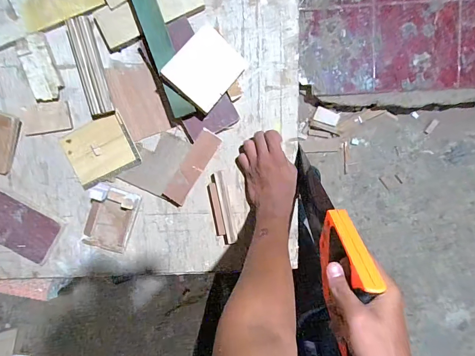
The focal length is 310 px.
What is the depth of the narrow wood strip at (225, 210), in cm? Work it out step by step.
Opposite edges: (218, 170), (232, 243)
Physical size ≈ 13.6 cm
Size in pixels = √((232 - 218)² + (243 - 170)²) = 74 px
Distance = focal length · physical size / size in pixels = 310 · 13.6 / 74 = 57.0 cm
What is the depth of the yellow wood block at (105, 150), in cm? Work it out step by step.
Opposite edges: (70, 164), (129, 134)
Physical size ≈ 11.7 cm
Size in pixels = √((129 - 70)² + (164 - 134)²) = 66 px
Distance = focal length · physical size / size in pixels = 310 · 11.7 / 66 = 55.0 cm
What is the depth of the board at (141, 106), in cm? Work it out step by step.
Opposite edges: (116, 62), (145, 138)
Physical size ≈ 14.2 cm
Size in pixels = √((145 - 116)² + (138 - 62)²) = 81 px
Distance = focal length · physical size / size in pixels = 310 · 14.2 / 81 = 54.3 cm
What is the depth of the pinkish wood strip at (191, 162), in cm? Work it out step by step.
Opposite edges: (212, 133), (170, 201)
Physical size ≈ 13.9 cm
Size in pixels = √((212 - 170)² + (201 - 133)²) = 80 px
Distance = focal length · physical size / size in pixels = 310 · 13.9 / 80 = 53.9 cm
